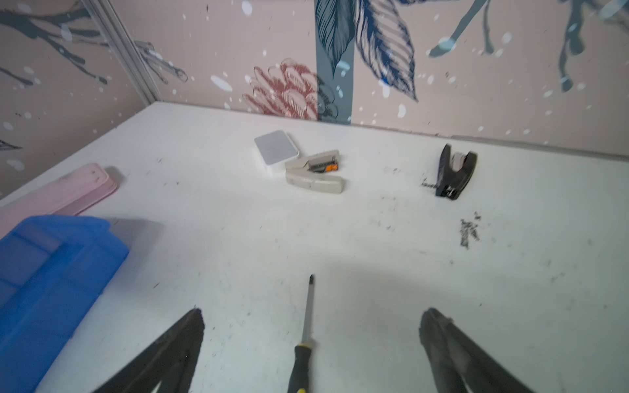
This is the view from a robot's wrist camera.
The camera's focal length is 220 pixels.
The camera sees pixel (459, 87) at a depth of 0.433 meters.
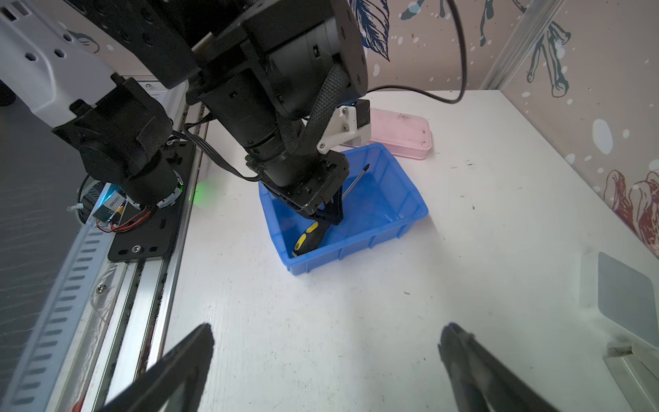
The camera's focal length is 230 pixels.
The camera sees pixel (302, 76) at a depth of 0.141 meters.
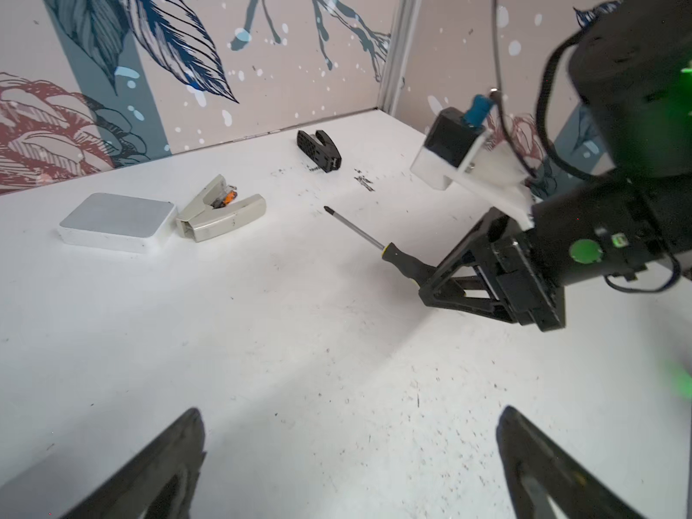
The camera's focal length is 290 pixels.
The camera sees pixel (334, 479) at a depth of 0.225 meters.
